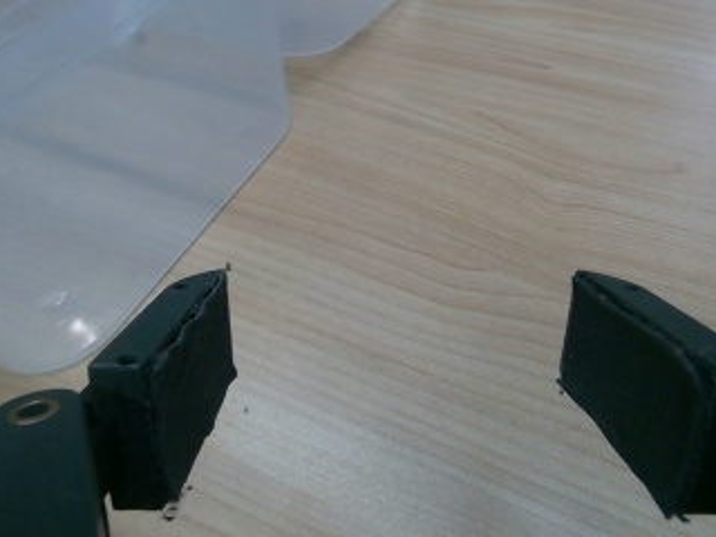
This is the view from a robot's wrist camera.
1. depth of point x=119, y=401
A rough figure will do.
About 7 cm.
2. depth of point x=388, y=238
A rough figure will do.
About 20 cm.
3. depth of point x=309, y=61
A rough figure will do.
About 28 cm.
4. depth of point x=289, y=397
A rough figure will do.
About 16 cm.
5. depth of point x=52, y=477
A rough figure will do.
About 5 cm.
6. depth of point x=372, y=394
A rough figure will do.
About 16 cm.
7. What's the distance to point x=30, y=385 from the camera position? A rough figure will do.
I'd say 16 cm.
